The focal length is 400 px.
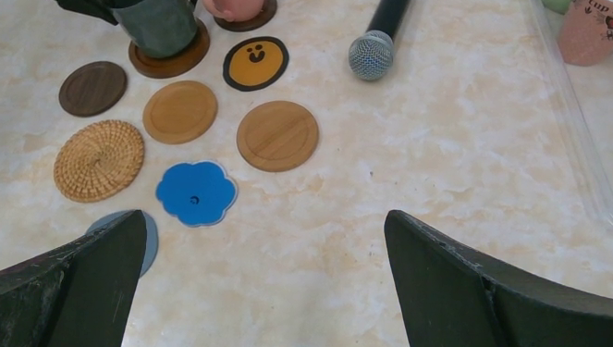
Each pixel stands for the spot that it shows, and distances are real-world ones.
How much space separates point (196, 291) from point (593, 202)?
37.5 cm

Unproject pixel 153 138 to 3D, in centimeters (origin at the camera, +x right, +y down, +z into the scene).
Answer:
(-17.7, -4.1, 45.0)

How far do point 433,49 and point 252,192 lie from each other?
10.97 inches

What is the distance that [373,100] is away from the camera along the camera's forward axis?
458mm

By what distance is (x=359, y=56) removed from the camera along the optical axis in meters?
0.44

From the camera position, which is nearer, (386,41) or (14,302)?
(14,302)

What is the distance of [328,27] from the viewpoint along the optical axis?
519 mm

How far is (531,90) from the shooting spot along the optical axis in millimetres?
450

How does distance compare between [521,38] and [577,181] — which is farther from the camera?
[521,38]

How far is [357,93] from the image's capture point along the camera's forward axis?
464 mm

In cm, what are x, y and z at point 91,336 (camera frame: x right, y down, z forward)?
(-5.6, 4.2, 10.0)

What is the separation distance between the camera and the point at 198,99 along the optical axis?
46.9 centimetres

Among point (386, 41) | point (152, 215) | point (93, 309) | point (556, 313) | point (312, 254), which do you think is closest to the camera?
point (556, 313)

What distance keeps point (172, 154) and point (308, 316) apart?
0.23 meters

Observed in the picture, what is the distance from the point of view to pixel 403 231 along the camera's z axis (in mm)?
132

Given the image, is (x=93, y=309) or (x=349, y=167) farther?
(x=349, y=167)

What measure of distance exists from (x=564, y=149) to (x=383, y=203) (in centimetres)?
18.9

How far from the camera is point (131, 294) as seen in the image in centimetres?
13.0

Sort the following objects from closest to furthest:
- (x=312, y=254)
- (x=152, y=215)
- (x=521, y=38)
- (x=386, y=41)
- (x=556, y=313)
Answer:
(x=556, y=313), (x=312, y=254), (x=152, y=215), (x=386, y=41), (x=521, y=38)

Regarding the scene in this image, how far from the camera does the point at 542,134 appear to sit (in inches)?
16.67

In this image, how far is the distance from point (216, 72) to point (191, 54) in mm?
43

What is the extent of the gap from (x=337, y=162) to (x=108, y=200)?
0.25 metres

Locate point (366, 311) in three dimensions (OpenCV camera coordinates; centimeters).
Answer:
(5.1, 11.8, 35.1)
